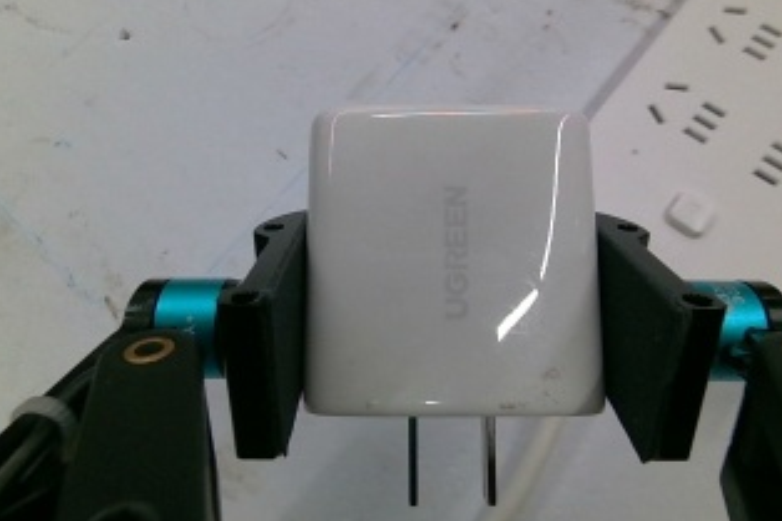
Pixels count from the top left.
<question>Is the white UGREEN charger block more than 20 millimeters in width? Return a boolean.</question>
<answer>true</answer>
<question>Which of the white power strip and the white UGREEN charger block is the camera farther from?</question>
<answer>the white power strip</answer>
